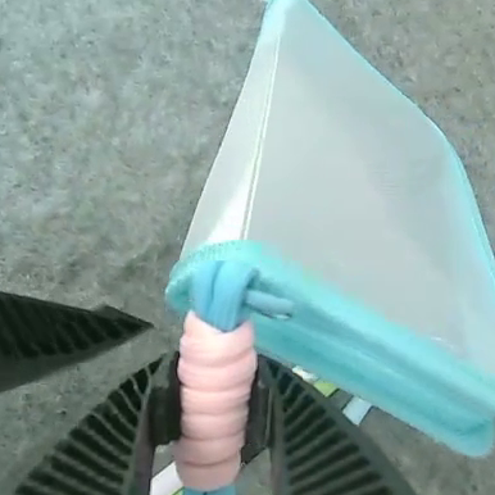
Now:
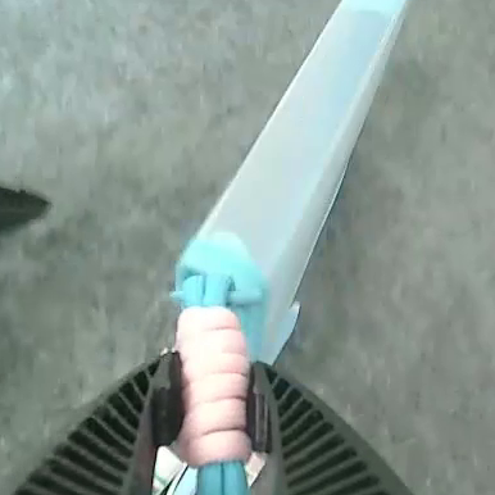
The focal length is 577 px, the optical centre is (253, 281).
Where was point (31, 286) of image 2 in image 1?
hidden
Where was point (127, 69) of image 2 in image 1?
[222, 92]
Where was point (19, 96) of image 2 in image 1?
[107, 115]
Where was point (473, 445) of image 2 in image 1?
out of view
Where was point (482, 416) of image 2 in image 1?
out of view
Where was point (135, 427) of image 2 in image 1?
on the gripper
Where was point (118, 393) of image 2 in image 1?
on the gripper
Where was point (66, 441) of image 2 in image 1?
on the gripper
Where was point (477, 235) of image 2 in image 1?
out of view
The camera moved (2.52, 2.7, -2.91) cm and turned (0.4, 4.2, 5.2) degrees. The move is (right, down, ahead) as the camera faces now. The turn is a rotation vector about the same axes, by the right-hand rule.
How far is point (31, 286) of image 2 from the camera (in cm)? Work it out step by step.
In image 1: hidden, so can't triangulate
Depth by eye ≈ 30.8 cm
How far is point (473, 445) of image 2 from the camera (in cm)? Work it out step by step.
In image 1: out of view, so can't triangulate
Depth by eye ≈ 34.9 cm
